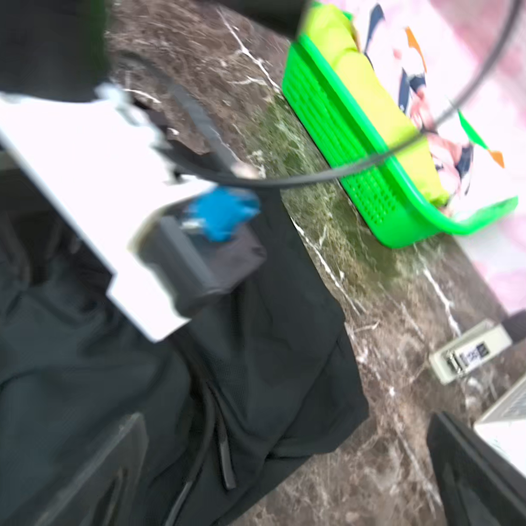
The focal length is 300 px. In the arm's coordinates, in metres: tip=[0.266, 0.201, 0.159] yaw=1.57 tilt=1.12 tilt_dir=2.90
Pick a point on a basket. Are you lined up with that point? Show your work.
Basket: pixel (402, 218)
Spot straight below the gripper: (193, 455)
Error right in the picture ≈ 0.190 m
Error up in the picture ≈ 0.225 m
Picture right, in the arm's axes = (cos(yaw), sin(yaw)) = (cos(1.57), sin(1.57)) = (0.001, 1.000)
Picture up, in the arm's axes = (-sin(yaw), cos(yaw)) = (-1.000, 0.001)
Move = error right × picture right + error up × picture up = 0.190 × (0.001, 1.000) + 0.225 × (-1.000, 0.001) = (-0.225, 0.190) m
New position = tip + move = (0.266, 0.201) + (-0.225, 0.190) = (0.041, 0.391) m
Length of the move = √((-0.225)² + 0.190²) = 0.294 m
Lined up (within 0.02 m)? 0.294 ≥ 0.02, so no
